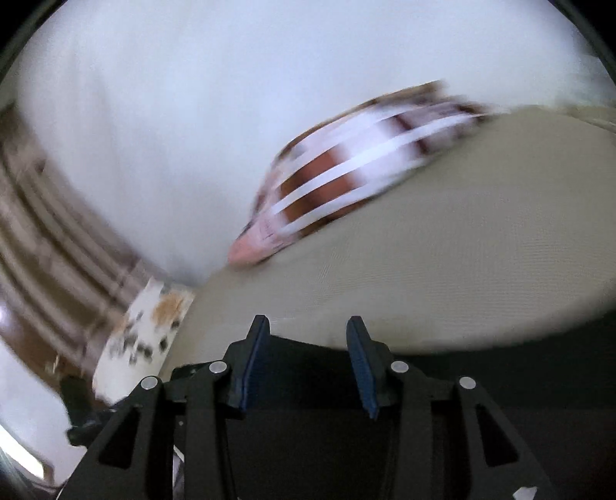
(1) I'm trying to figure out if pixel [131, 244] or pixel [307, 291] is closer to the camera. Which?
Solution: Pixel [307, 291].
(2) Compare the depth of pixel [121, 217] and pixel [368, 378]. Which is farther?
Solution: Pixel [121, 217].
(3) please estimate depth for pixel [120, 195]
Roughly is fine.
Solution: 812 mm.
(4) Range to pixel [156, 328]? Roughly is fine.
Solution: 763 mm.
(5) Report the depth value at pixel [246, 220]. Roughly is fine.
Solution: 791 mm.
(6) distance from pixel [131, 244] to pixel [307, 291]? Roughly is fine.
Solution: 1213 mm.
